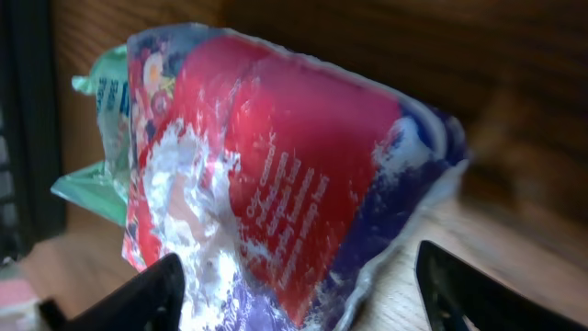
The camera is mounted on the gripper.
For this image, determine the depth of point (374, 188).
I'd say 0.068 m.
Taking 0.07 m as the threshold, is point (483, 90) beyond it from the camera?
yep
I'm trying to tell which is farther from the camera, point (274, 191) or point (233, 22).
Point (233, 22) is deeper.
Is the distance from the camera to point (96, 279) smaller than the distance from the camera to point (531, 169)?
nope
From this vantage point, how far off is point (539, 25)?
Approximately 0.088 m.
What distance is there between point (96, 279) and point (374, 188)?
About 0.385 m.
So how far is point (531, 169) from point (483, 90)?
Estimated: 0.030 m.
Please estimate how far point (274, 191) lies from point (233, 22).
They're about 0.112 m apart.
